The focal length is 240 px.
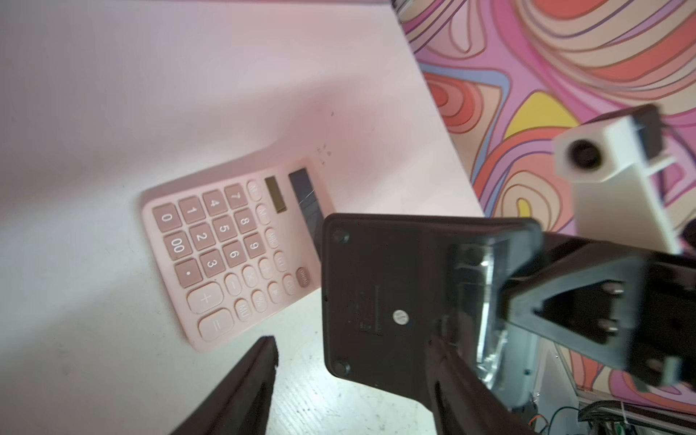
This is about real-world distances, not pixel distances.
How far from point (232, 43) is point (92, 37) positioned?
0.367 feet

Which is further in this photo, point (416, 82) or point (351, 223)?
point (416, 82)

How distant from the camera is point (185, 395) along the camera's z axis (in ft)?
0.599

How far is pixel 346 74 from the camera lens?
0.357 m

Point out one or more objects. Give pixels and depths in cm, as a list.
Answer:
- black calculator (379, 298): 16.9 cm
- pink calculator (232, 256): 20.3 cm

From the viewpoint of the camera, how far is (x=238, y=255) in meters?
0.205

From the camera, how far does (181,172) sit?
21.1 centimetres

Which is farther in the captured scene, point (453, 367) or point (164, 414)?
point (164, 414)

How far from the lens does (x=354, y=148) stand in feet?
1.109

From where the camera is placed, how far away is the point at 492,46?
1.493 ft

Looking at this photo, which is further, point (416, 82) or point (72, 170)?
point (416, 82)

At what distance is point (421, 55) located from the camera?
1.806 ft

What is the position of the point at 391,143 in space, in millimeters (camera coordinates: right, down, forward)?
(69, -104, 387)

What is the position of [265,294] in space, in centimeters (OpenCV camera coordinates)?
(-7.2, 6.6, 21.1)

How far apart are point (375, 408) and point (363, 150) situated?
0.301 metres

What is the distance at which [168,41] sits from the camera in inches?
8.85

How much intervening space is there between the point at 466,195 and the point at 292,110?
383mm

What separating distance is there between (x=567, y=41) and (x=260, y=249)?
21.28 inches
